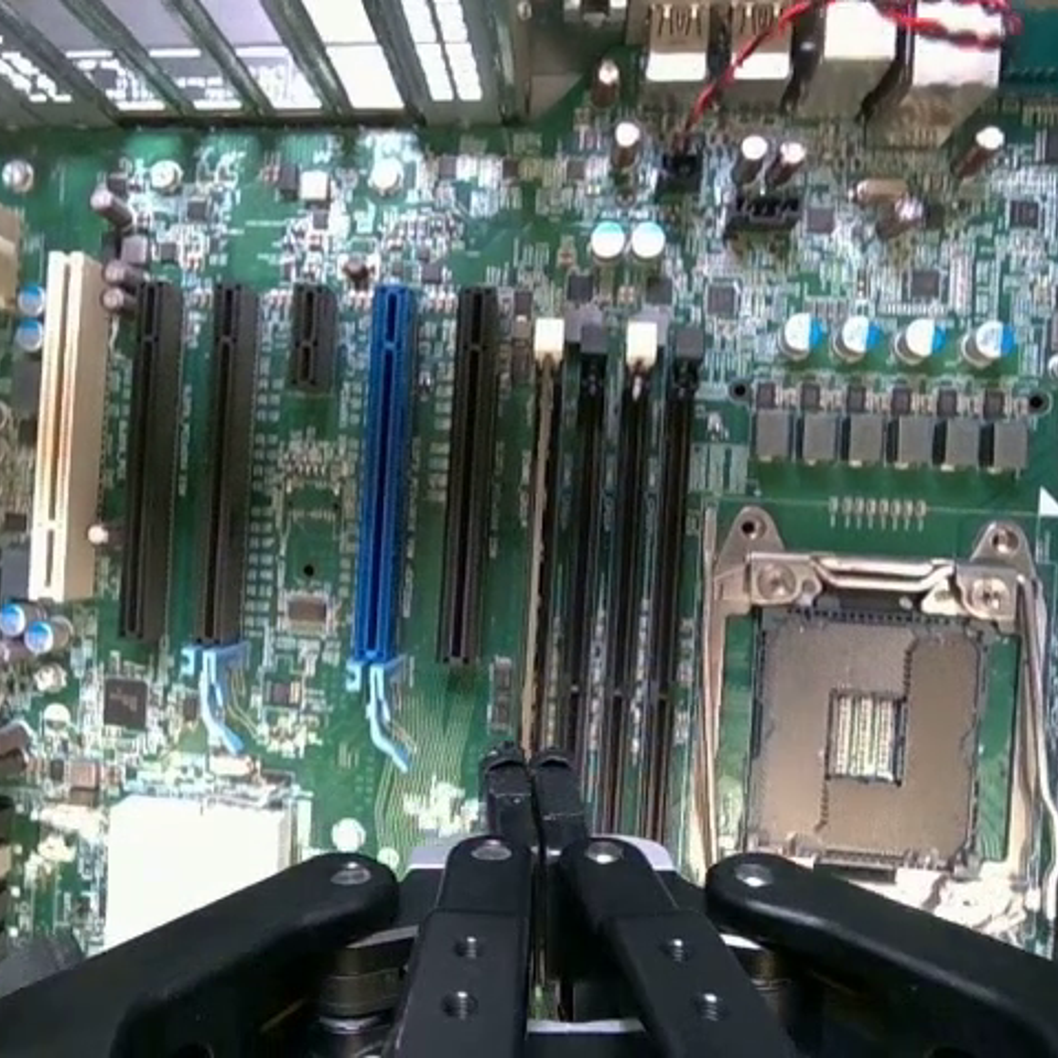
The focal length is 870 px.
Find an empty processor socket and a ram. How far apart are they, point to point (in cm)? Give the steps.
Empty processor socket: at (856, 704), depth ~ 20.0 cm
Ram: at (545, 554), depth ~ 20.8 cm
Difference across the image ~ 7.9 cm
Depth difference = 20.8 - 20.0 = 0.8 cm
Straight-line distance = sqrt(difference across the image**2 + depth difference**2) = sqrt(7.9**2 + 0.8**2) = 7.9 cm
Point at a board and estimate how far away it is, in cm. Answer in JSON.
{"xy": [287, 197], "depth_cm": 21.9}
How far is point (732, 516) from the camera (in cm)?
20.5
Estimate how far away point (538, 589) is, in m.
0.21
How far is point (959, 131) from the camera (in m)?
0.20
